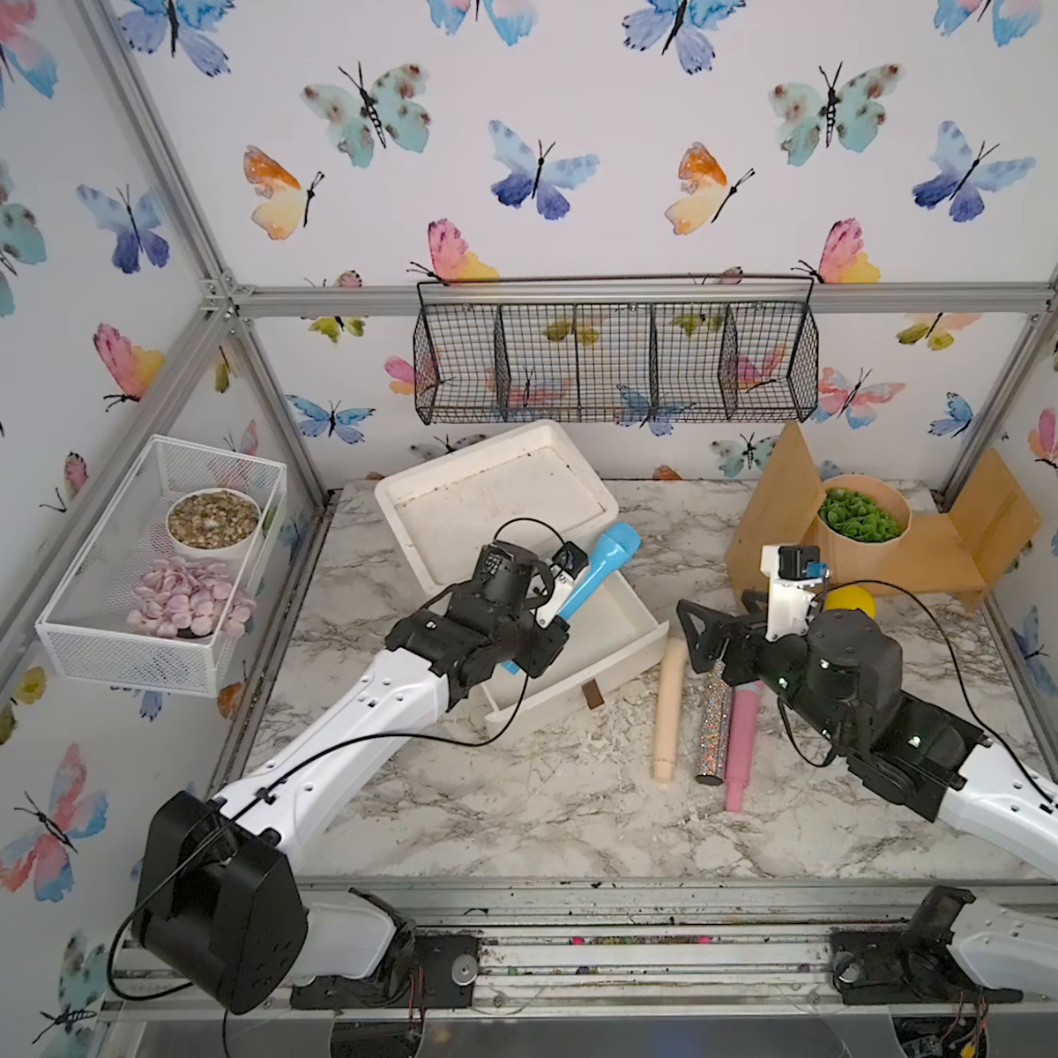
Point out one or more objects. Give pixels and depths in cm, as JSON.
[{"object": "white bowl of seeds", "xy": [204, 521], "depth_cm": 73.5}, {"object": "pink flower petals pile", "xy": [179, 597], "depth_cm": 63.7}]
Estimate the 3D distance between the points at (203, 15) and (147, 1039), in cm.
111.0
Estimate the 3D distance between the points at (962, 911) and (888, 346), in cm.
79.0
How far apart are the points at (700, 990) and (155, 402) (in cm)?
93.0
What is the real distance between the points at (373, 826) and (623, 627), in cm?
42.2
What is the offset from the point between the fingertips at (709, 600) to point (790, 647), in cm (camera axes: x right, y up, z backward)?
6.0, -3.8, 9.9
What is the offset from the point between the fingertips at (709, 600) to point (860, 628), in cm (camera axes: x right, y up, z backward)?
9.4, -1.1, 18.4
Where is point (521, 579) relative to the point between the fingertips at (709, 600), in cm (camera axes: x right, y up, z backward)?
-19.5, 2.6, 8.5
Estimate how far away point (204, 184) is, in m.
0.85
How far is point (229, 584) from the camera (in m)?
0.67
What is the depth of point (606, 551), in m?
0.82
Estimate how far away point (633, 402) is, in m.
1.13
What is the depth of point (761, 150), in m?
0.83
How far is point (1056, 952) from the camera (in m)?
0.55
